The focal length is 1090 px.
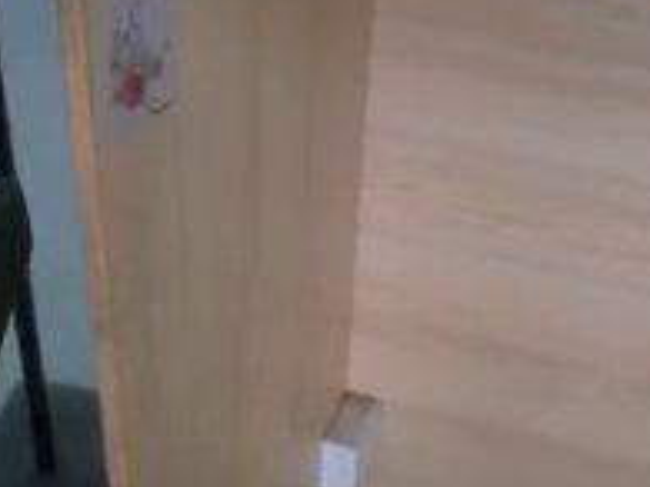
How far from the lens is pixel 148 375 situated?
2.293 feet

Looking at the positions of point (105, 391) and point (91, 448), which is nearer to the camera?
point (105, 391)

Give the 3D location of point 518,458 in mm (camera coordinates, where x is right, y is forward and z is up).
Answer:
(207, 1157, -235)

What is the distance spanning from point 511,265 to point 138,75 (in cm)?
53.5

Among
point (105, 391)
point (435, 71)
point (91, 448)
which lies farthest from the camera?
point (91, 448)

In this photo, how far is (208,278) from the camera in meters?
0.741

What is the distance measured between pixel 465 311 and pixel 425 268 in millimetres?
61

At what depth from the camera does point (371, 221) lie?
1.042 m

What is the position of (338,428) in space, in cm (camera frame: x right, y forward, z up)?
(1.3, 114.6, -19.9)

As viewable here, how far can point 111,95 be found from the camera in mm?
560

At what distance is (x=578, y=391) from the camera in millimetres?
1084

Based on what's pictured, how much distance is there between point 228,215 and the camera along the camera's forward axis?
741 mm

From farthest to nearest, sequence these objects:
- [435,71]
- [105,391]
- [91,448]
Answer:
[91,448]
[435,71]
[105,391]

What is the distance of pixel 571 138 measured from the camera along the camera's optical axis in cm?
92.7

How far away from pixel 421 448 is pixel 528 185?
1.211ft

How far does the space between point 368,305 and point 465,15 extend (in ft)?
1.103

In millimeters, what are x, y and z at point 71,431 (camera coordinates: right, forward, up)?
(-324, 1387, -243)

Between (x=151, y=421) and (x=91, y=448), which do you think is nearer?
(x=151, y=421)

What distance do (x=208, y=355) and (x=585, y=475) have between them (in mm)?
540

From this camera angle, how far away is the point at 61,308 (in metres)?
1.614

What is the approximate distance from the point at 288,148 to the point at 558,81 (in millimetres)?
252

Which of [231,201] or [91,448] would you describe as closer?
[231,201]

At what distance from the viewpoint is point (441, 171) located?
3.236 feet
